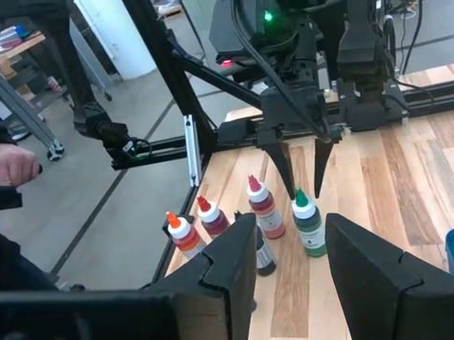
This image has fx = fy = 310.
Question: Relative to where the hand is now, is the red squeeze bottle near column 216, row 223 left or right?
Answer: left

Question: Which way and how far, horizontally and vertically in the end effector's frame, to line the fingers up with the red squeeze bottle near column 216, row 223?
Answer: left: 0.075 m and down: 0.162 m

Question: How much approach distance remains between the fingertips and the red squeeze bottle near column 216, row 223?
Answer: 0.280 m

